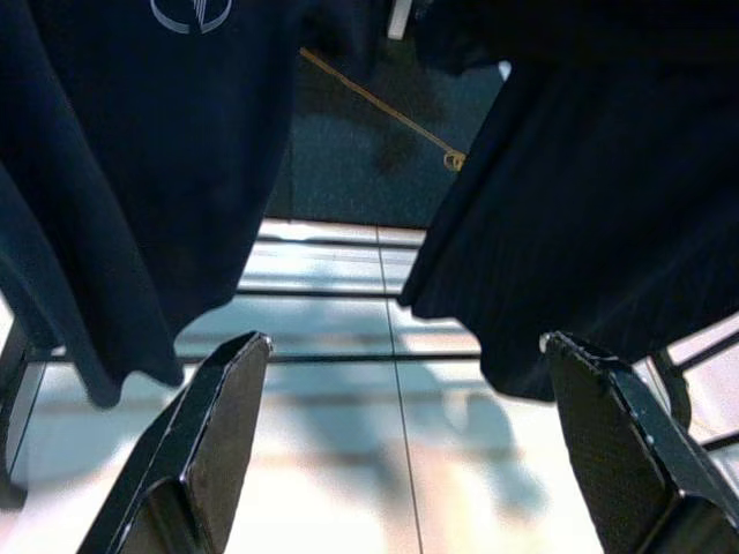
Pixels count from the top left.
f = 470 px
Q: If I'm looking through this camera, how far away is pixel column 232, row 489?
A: approximately 8.3 centimetres
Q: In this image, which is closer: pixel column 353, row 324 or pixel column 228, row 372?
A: pixel column 228, row 372
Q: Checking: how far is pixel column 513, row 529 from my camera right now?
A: approximately 73.6 centimetres
